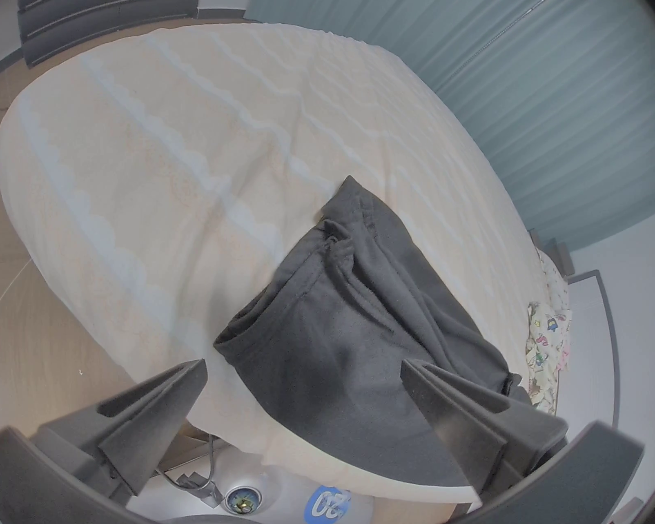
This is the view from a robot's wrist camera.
1. Please report the distance between the lens and the spot at pixel (153, 114).
A) 5 centimeters
B) 11 centimeters
B) 11 centimeters
2. Checking: how far is the spot at pixel (253, 335) from the spot at pixel (491, 210)?
A) 70 centimeters
B) 32 centimeters
A) 70 centimeters
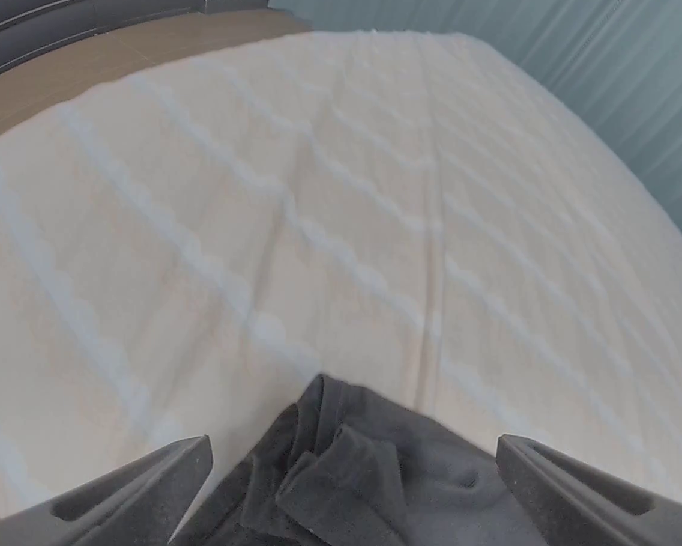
3. Please report the distance between the lens and the spot at pixel (86, 133).
A) 43 centimeters
B) 20 centimeters
B) 20 centimeters
4. Checking: how far is the spot at pixel (443, 222) from the spot at pixel (86, 133)?
A) 62 centimeters
B) 31 centimeters
C) 8 centimeters
D) 16 centimeters
B) 31 centimeters
